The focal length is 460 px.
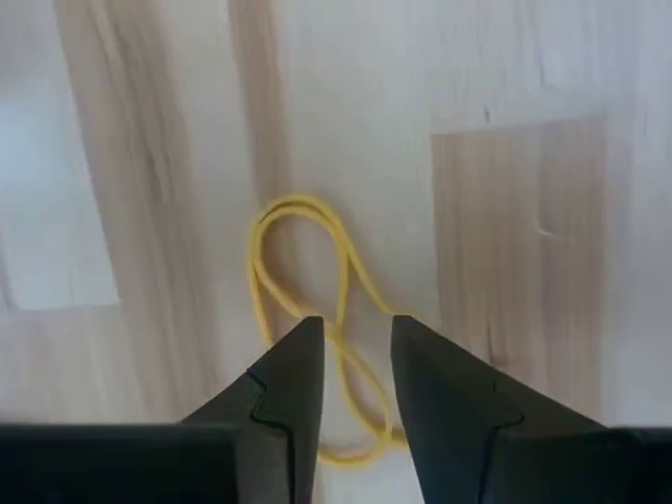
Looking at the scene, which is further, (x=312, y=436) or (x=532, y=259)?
(x=532, y=259)

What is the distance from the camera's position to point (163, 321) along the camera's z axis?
126mm

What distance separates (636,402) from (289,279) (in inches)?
3.73

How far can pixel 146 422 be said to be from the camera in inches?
5.35

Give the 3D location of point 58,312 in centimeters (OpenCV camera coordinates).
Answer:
(-8.1, 1.8, 12.9)

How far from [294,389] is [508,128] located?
0.076 metres

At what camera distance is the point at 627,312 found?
0.113 meters

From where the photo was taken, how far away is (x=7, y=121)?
115mm

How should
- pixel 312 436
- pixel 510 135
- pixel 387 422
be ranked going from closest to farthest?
pixel 312 436 < pixel 510 135 < pixel 387 422

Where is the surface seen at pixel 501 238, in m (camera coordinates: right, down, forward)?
(0.040, -0.003, 0.111)

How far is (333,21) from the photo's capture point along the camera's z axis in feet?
0.334

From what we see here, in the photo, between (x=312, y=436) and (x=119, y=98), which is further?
(x=119, y=98)

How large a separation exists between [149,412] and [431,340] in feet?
0.303

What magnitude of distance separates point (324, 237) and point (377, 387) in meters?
0.044

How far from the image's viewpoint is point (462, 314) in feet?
0.385

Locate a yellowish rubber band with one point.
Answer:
(312, 303)

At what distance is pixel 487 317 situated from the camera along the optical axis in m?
0.117

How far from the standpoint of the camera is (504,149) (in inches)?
4.17
